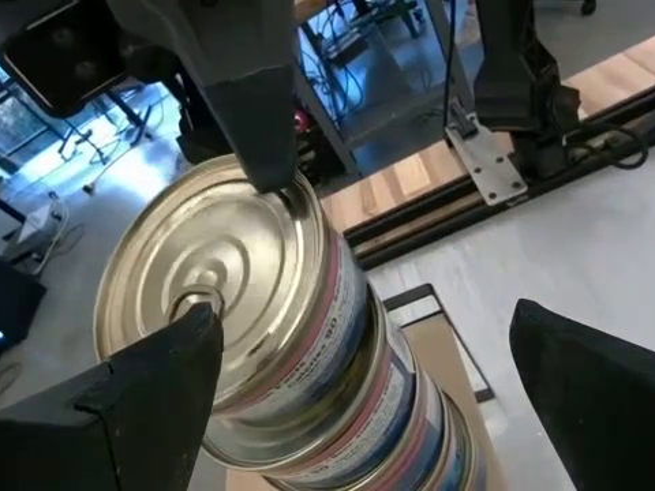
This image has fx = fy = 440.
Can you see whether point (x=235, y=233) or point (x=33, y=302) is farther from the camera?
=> Point (x=33, y=302).
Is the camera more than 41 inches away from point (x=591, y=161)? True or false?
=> False.
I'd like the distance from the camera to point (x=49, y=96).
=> 6.7 inches.
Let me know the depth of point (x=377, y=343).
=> 5.7 inches.
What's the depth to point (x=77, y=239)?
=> 128.5 inches.
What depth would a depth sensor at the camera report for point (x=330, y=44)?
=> 99.5 inches.
